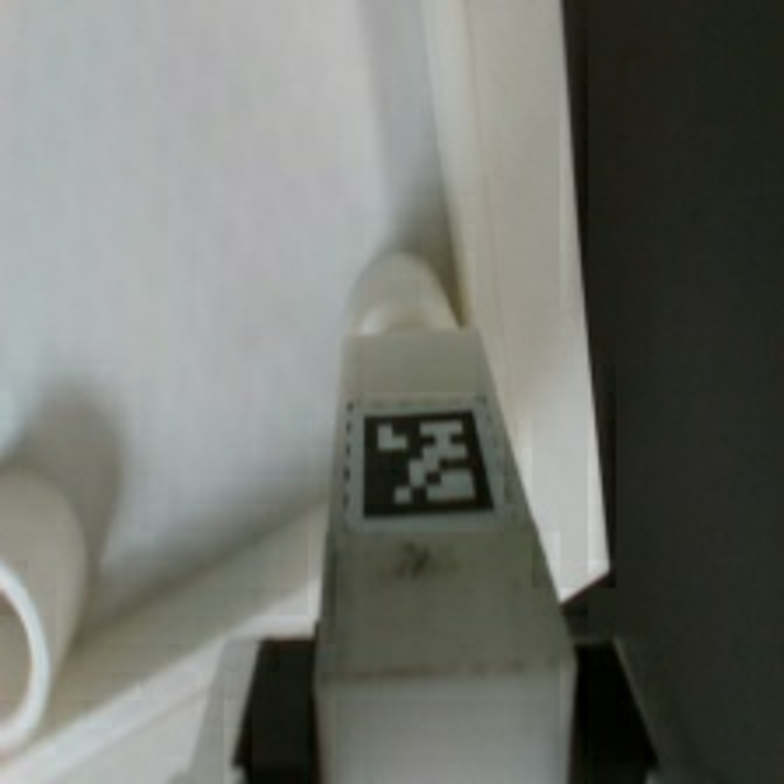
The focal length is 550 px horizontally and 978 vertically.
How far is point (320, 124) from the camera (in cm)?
14.9
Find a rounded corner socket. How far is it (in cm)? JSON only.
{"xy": [404, 299], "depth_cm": 13.4}
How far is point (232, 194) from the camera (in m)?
0.150
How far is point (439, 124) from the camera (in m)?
0.146
